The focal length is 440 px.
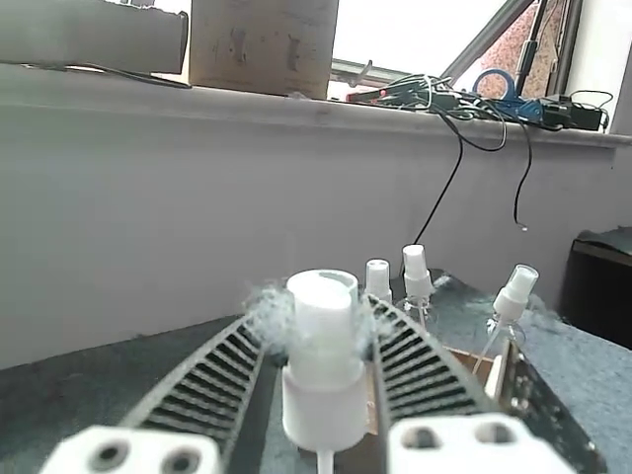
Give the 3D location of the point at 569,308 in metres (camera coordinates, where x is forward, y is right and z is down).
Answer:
(1.181, 0.668, 0.185)

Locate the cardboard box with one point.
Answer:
[505,371]

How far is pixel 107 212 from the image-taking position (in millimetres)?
432

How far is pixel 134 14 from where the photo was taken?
35.4 cm

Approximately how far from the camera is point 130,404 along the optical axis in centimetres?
39.2

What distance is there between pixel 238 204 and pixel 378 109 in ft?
0.716

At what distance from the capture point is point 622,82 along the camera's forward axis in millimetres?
1192

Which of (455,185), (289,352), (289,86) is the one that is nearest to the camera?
(289,352)

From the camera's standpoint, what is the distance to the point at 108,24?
1.146 feet

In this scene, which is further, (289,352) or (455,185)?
(455,185)

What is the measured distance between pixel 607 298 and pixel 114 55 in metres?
1.175

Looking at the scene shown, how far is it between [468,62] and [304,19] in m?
1.136

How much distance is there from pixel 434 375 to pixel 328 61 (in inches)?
20.44

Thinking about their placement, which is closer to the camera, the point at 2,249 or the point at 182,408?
the point at 182,408

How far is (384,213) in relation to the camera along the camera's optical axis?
67.2cm

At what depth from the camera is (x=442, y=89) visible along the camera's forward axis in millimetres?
729

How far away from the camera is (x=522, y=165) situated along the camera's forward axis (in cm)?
87.8

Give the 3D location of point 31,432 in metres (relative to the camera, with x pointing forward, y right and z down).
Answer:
(0.350, -0.224, 0.152)
